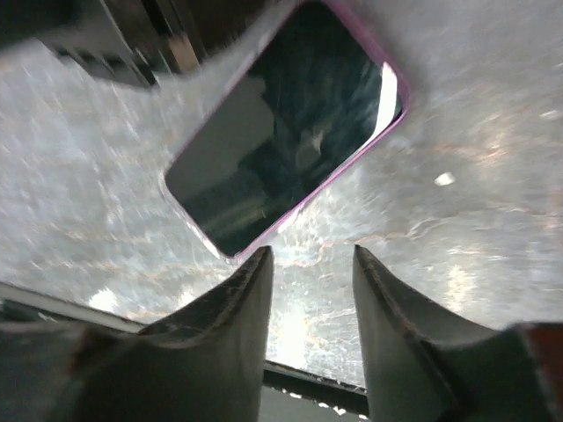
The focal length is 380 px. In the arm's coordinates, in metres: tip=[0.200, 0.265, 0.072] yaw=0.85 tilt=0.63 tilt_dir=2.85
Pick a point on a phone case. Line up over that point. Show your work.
Phone case: pixel (351, 22)
Going straight down, the gripper lands at: (350, 203)
Offset right in the image ≈ -0.001 m
Offset up in the image ≈ 0.094 m
Image right, in the arm's axes = (cos(yaw), sin(yaw)) = (cos(0.85), sin(0.85)) = (0.660, 0.751)
Image up, in the arm's axes = (-sin(yaw), cos(yaw)) = (-0.751, 0.660)
Move = offset right · image right + offset up · image up = -0.001 · (0.660, 0.751) + 0.094 · (-0.751, 0.660) = (-0.071, 0.061) m
Goal = tip + move = (0.200, 0.265) + (-0.071, 0.061) = (0.129, 0.326) m
Length of the move = √((-0.071)² + 0.061²) = 0.094 m
Already lined up (within 0.02 m)? 0.094 ≥ 0.02, so no
